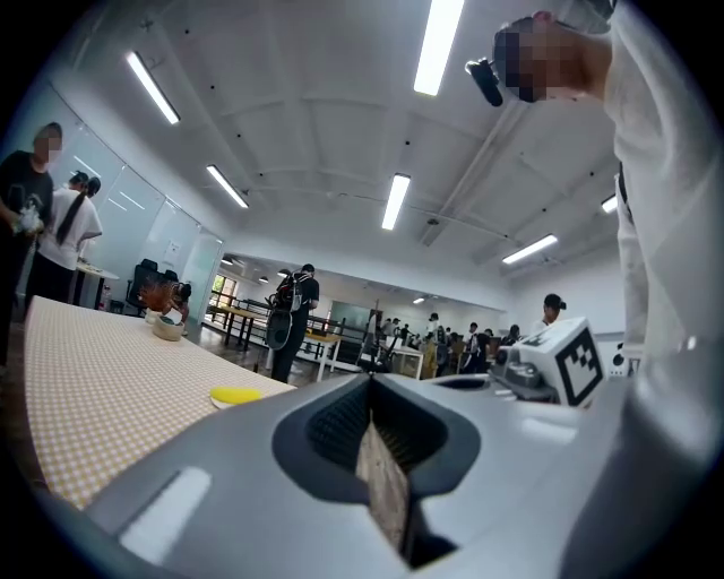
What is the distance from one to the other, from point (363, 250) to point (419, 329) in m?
2.861

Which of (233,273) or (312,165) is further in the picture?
(233,273)

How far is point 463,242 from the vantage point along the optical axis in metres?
3.908

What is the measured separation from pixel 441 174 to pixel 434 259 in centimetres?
214.0

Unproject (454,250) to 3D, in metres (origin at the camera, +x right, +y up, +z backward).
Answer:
(2.407, 0.997, -4.208)

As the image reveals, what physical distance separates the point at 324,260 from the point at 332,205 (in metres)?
1.404

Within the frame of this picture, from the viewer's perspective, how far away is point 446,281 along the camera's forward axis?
400.8cm

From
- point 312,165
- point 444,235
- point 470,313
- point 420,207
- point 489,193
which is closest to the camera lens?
point 489,193

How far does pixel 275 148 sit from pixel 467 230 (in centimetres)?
430.0

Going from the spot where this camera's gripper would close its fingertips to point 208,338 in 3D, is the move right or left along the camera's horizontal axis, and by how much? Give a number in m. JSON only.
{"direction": "left", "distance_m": 3.100}

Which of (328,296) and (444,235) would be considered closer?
(444,235)

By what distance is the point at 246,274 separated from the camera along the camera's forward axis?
16.889 feet

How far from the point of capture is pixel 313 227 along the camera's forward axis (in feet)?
13.556

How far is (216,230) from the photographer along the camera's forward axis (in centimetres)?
340.4

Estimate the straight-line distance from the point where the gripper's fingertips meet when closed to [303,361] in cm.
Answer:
386.4

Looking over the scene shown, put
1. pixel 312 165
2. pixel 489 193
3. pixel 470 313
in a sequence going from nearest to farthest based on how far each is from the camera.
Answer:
pixel 489 193
pixel 312 165
pixel 470 313

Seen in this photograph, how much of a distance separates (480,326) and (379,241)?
13.318 ft

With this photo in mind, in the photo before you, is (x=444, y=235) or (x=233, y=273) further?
(x=233, y=273)

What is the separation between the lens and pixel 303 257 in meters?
3.962

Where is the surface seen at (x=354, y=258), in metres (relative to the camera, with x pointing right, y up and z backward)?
(-0.232, 0.698, -4.013)

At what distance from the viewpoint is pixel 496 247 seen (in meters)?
3.519

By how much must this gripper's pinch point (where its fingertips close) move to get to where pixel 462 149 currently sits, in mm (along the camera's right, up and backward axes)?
(1401, 2046, -1746)

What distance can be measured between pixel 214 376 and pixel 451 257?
189.35 inches

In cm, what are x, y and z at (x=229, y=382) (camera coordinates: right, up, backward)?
(-50.5, -35.7, -48.7)

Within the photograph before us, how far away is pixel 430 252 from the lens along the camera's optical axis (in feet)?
13.613

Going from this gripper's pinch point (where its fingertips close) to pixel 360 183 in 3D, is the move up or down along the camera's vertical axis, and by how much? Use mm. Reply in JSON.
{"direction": "up", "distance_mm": 2136}

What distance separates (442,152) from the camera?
2.007 meters
